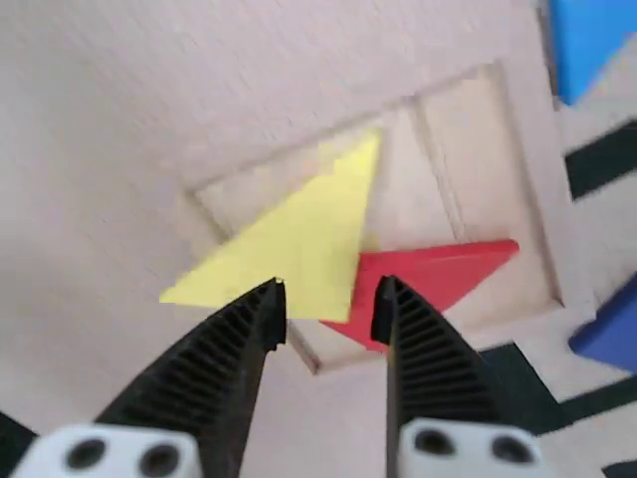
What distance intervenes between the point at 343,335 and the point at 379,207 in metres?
0.060

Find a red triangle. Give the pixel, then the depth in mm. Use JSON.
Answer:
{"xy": [438, 280], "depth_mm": 163}

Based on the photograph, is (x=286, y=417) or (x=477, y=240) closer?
(x=477, y=240)

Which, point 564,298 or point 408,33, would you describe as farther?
point 564,298

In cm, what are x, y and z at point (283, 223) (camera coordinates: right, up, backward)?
(-1.0, 0.4, -15.7)

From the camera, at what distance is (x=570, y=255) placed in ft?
0.517

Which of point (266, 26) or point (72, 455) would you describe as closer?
point (72, 455)

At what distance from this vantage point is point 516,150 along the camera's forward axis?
143mm

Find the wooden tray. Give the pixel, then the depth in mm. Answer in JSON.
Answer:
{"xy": [452, 174], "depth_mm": 148}

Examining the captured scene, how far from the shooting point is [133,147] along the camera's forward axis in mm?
150

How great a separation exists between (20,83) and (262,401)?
0.160 metres

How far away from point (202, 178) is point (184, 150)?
0.011m

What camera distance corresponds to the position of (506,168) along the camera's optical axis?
14.6 centimetres

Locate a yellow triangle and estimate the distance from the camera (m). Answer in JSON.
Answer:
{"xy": [300, 240], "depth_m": 0.160}

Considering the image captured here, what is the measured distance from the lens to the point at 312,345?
0.629 feet

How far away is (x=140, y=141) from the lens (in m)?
0.148

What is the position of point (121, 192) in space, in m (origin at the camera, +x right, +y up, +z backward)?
(-0.067, 0.014, -0.159)

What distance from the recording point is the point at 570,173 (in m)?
0.146

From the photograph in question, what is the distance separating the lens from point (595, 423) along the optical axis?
216mm

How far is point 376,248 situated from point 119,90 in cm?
10.0
